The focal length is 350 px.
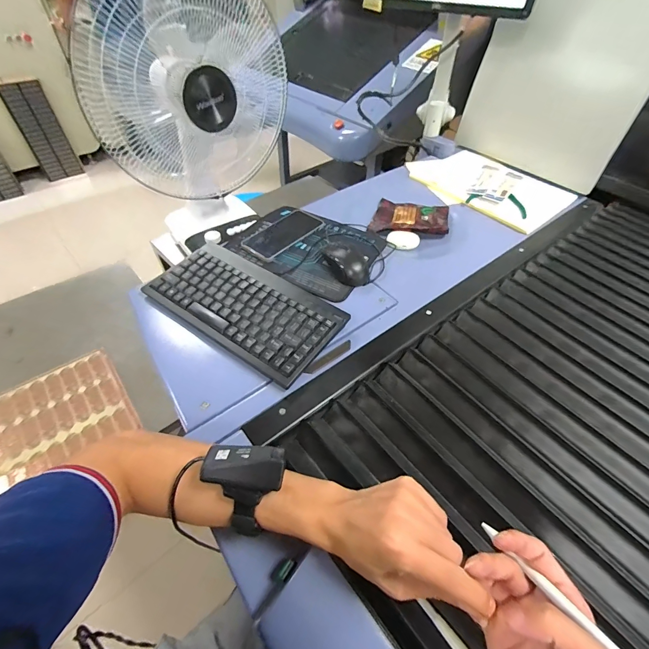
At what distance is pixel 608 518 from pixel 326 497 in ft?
1.043

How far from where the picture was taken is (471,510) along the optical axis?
1.237 feet

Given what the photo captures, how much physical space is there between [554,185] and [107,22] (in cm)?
101.1

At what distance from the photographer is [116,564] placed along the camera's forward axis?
1013 mm

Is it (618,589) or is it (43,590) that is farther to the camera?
(618,589)

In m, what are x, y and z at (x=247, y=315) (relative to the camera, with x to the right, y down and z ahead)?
(-0.112, -0.013, 0.505)

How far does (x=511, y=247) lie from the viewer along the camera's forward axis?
0.680m

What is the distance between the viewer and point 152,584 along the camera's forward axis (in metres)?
1.031

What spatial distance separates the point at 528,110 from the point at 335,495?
917 millimetres

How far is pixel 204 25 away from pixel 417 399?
35.42 inches

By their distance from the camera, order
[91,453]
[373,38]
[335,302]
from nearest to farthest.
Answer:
[91,453], [335,302], [373,38]

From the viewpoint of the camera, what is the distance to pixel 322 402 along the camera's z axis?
1.457 feet

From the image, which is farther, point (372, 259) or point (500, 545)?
point (372, 259)

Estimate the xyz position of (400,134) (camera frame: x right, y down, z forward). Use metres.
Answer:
(0.328, -0.821, 1.501)

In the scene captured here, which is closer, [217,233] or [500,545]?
[500,545]

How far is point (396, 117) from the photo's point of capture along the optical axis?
145.4cm

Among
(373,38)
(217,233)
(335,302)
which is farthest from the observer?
(373,38)

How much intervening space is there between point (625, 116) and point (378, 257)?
23.39 inches

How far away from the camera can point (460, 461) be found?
421 millimetres

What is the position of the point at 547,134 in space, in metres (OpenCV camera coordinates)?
(0.502, -0.429, 0.785)

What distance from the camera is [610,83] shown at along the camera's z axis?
2.257 ft

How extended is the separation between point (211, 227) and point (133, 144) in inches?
11.72

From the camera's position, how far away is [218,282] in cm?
54.7
